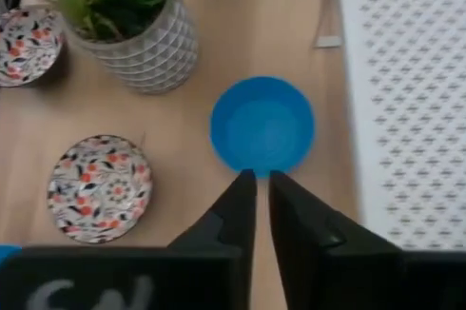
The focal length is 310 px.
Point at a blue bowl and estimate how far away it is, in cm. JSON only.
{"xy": [261, 124], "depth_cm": 40.0}
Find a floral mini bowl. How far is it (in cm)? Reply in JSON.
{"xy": [22, 39], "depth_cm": 44.4}
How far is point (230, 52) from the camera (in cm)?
43.4
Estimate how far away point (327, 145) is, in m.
0.39
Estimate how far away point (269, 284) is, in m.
0.35
